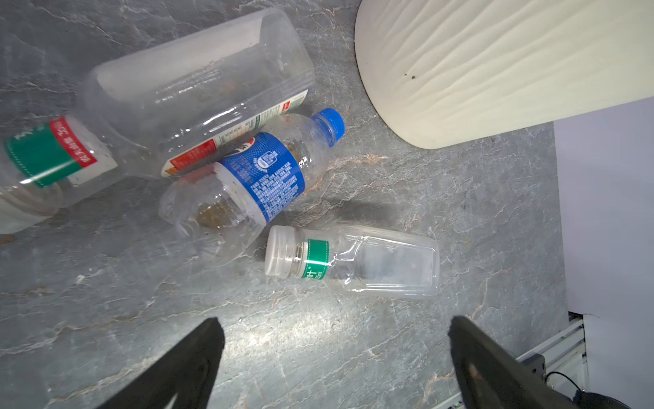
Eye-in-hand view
Suppose you trimmed away the left half of the picture. Would most of the big bottle seen at <198, 81> remain? No
If you rotated the image a full 360 degrees, which side of the small bottle seen at <353, 262> would the big bottle seen at <198, 81> be on, right or left? Left
